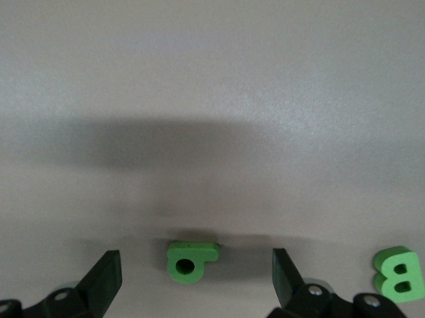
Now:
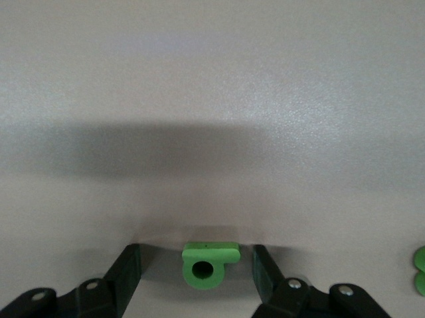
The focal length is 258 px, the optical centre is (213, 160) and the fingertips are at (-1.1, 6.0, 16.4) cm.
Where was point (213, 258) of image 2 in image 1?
[194, 256]
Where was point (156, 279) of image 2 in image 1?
[145, 266]
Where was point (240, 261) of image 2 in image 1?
[219, 259]
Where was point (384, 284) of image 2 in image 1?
[346, 283]
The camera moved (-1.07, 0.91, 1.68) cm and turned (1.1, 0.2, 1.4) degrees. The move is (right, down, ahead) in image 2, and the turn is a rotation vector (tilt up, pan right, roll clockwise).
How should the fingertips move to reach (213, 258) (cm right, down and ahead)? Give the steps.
Match in image 1: (194, 256)
Lens distortion: small
Corrected for the turn = (194, 256) rotated by (-1.1, -0.2, -1.4) degrees = (195, 262)
Parallax in x = 195 - 213 = -18 px
Pixels from centre = 195 - 213 = -18 px
Depth = (focal length * move right - pixels from centre * move ahead) / parallax = (258 * (-1.07) - (-18) * 1.68) / (-18) = (-276.06 - (-30.24)) / (-18) = -245.82 / (-18) = 13.7 cm
Right of the camera = (x - centre x) * depth / focal length = (213 - 213) * 13.7 / 258 = 0.0 cm
Down from the camera = (y - centre y) * depth / focal length = (258 - 160) * 13.7 / 258 = 5.2 cm
From the fingertips = (right, down, depth) - fingertips = (0.0, 5.2, 13.7) - (-1.1, 6.0, 16.4) = (1.1, -0.8, -2.7) cm
Between the fingers? maybe
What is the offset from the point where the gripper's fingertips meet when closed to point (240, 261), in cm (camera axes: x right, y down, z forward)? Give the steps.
Match in image 1: (219, 259)
Lens distortion: small
Corrected for the turn = (219, 259) rotated by (-1.1, -0.2, -1.4) degrees = (221, 265)
Parallax in x = 221 - 240 = -19 px
Pixels from centre = 221 - 213 = 8 px
Depth = (focal length * move right - pixels from centre * move ahead) / parallax = (258 * (-1.07) - 8 * 1.68) / (-19) = (-276.06 - 13.44) / (-19) = -289.5 / (-19) = 15.2 cm
Right of the camera = (x - centre x) * depth / focal length = (240 - 213) * 15.2 / 258 = 1.6 cm
Down from the camera = (y - centre y) * depth / focal length = (261 - 160) * 15.2 / 258 = 6.0 cm
From the fingertips = (right, down, depth) - fingertips = (1.6, 6.0, 15.2) - (-1.1, 6.0, 16.4) = (2.7, 0.0, -1.2) cm
Between the fingers? maybe
